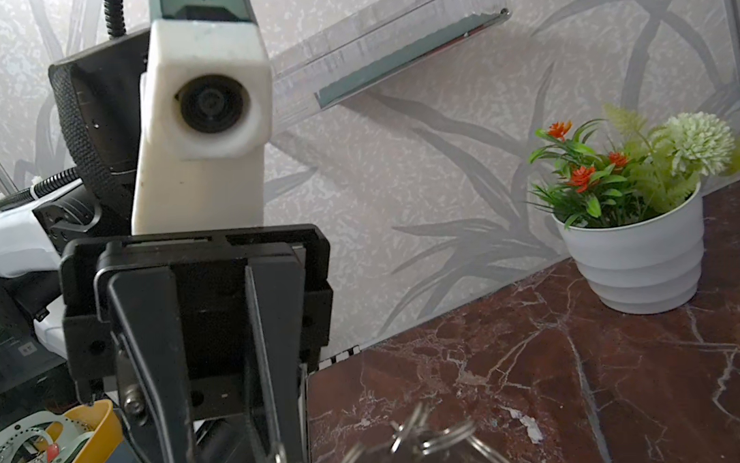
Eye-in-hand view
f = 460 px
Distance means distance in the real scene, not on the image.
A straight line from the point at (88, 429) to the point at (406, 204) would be 62.5 centimeters long.
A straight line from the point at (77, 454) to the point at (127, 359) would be 67.7 centimeters long.
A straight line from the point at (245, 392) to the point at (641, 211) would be 49.6 centimeters long.
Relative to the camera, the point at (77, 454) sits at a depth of 64.6 centimeters.
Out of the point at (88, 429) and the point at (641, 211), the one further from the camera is the point at (88, 429).
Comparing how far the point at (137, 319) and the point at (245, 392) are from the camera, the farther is the point at (245, 392).
